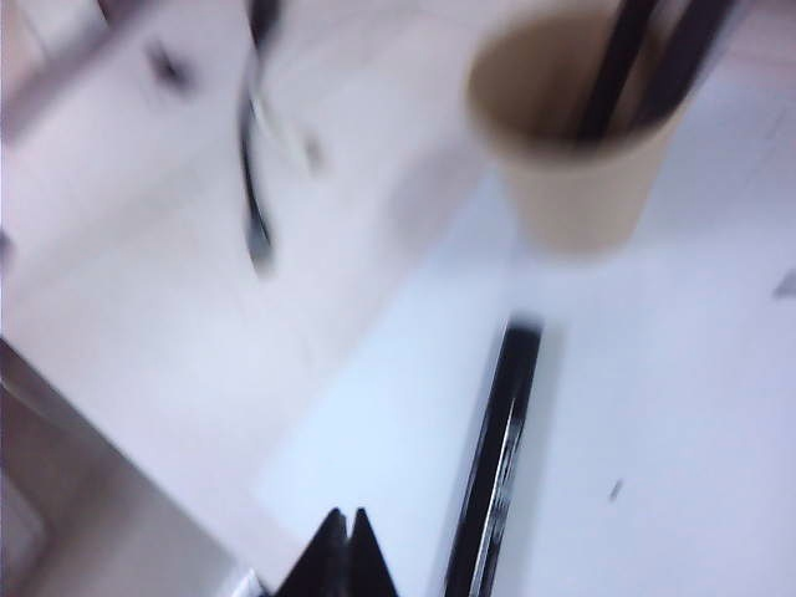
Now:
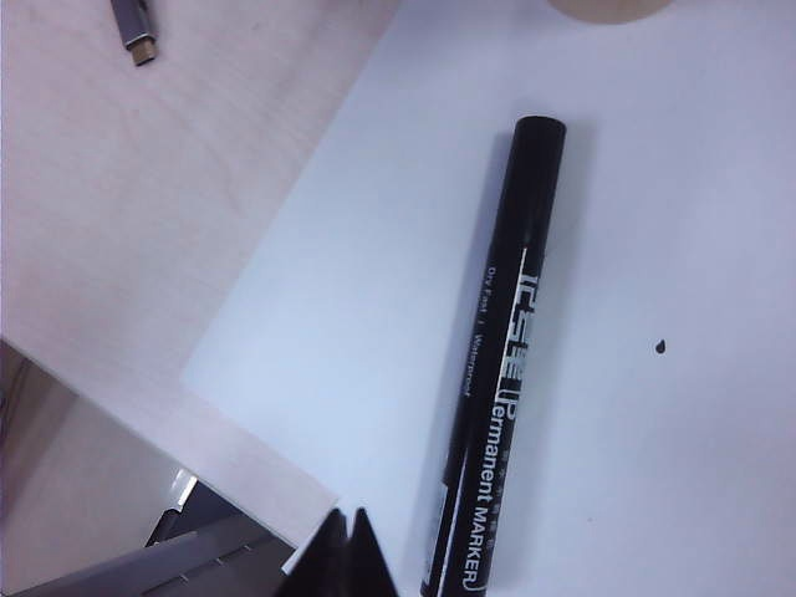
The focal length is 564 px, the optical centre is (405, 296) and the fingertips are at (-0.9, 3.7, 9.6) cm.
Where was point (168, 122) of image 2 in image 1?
[272, 315]
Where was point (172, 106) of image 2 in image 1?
[276, 303]
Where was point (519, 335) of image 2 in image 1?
[505, 473]
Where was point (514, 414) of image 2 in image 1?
[499, 539]
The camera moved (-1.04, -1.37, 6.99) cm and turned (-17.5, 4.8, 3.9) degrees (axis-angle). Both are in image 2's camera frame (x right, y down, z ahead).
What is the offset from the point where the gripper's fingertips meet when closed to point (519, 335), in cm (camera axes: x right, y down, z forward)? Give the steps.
In image 1: (505, 473)
Lens distortion: small
With the camera's turn undone = (505, 473) rotated by (17.5, -4.8, -3.9) degrees = (459, 289)
Disparity in x = 459 - 519 = -60 px
Pixels from centre = 459 - 405 = 54 px
Depth = (focal length × move right - pixels from centre × move ahead) / disparity = (564 × (-1.04) - 54 × 6.99) / (-60) = (-586.56 - 377.46) / (-60) = -964.02 / (-60) = 16.1 cm
Right of the camera = (x - centre x) × depth / focal length = (519 - 405) × 16.1 / 564 = 3.3 cm
Down from the camera = (y - centre y) × depth / focal length = (335 - 296) × 16.1 / 564 = 1.1 cm
From the fingertips = (right, down, depth) - fingertips = (3.3, 1.1, 16.1) - (-0.9, 3.7, 9.6) = (4.2, -2.6, 6.5) cm
Would the fingertips close on that exact spot? no
